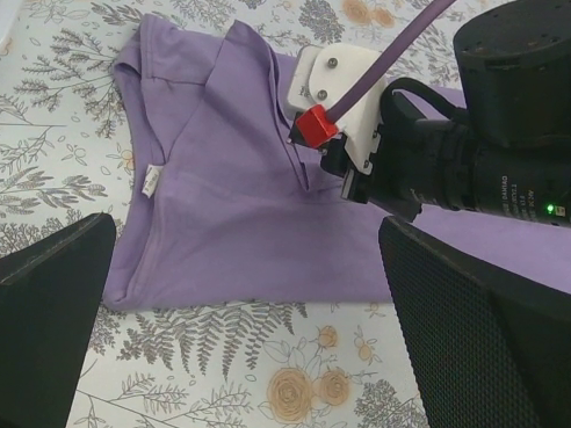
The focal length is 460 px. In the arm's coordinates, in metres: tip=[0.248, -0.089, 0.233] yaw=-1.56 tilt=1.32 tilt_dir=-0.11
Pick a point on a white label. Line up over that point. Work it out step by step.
White label: pixel (154, 169)
Going straight down, the gripper lands at: (130, 302)
Error right in the picture ~ 0.009 m
Error up in the picture ~ 0.105 m
Picture right, in the arm's axes = (cos(yaw), sin(yaw)) = (cos(-1.56), sin(-1.56)) = (0.011, -1.000)
Picture up, in the arm's axes = (-sin(yaw), cos(yaw)) = (1.000, 0.011)
Move = error right * picture right + error up * picture up = 0.009 * (0.011, -1.000) + 0.105 * (1.000, 0.011) = (0.105, -0.008) m
New position = tip + move = (0.248, -0.089) + (0.105, -0.008) = (0.353, -0.097) m
Length of the move = sqrt(0.105**2 + (-0.008)**2) = 0.105 m
Lined up before moving (within 0.02 m)? 0.105 >= 0.02, so no
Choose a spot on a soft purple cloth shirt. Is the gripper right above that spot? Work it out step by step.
Soft purple cloth shirt: pixel (245, 219)
Going straight down, the gripper lands at: (130, 302)
Error right in the picture ~ 0.092 m
Error up in the picture ~ 0.076 m
Picture right, in the arm's axes = (cos(yaw), sin(yaw)) = (cos(-1.56), sin(-1.56)) = (0.011, -1.000)
Picture up, in the arm's axes = (-sin(yaw), cos(yaw)) = (1.000, 0.011)
Move = error right * picture right + error up * picture up = 0.092 * (0.011, -1.000) + 0.076 * (1.000, 0.011) = (0.077, -0.091) m
New position = tip + move = (0.248, -0.089) + (0.077, -0.091) = (0.325, -0.180) m
Length of the move = sqrt(0.077**2 + (-0.091)**2) = 0.119 m
Lined up (within 0.02 m)? 0.119 >= 0.02, so no
